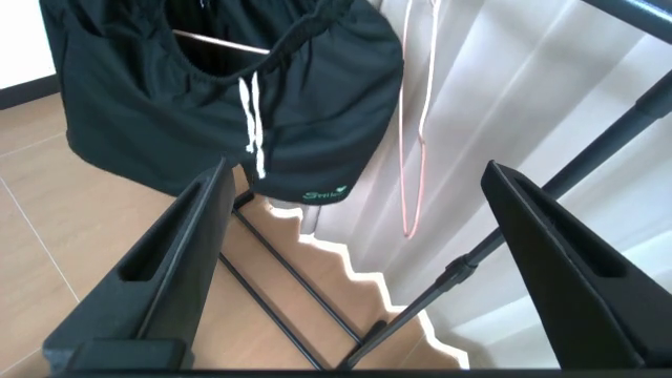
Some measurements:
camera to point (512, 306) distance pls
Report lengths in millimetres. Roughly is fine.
886
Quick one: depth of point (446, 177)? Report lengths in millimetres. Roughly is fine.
754
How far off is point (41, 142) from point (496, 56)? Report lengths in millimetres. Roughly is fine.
1708
